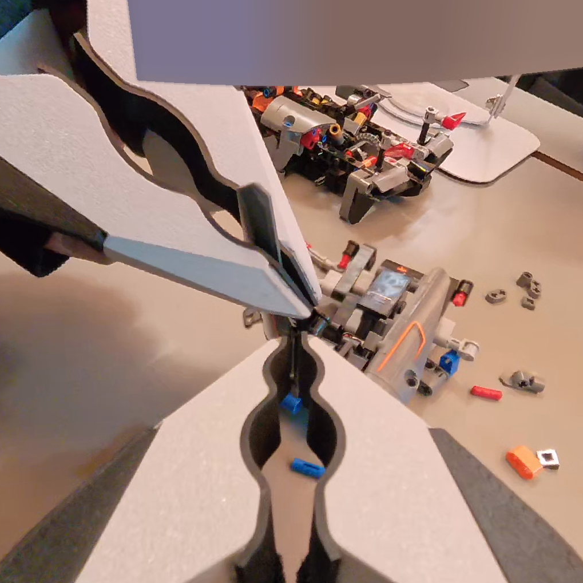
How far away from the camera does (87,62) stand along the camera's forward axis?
0.133 meters

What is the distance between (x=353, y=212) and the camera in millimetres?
326

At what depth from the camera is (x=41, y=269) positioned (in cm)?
14.9

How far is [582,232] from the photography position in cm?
38.9

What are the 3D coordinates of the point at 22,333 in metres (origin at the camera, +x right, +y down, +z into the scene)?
(-0.124, 0.022, 0.213)

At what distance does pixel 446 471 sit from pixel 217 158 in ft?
0.337

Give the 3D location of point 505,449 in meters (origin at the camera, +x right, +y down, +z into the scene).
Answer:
(0.103, 0.077, 0.210)

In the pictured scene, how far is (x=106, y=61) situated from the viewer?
131 millimetres

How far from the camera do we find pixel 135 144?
0.167 metres

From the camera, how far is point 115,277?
25.3 centimetres

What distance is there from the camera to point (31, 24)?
0.457 feet

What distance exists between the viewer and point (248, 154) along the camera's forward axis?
142 mm

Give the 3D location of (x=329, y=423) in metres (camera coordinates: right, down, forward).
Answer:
(0.008, 0.029, 0.095)
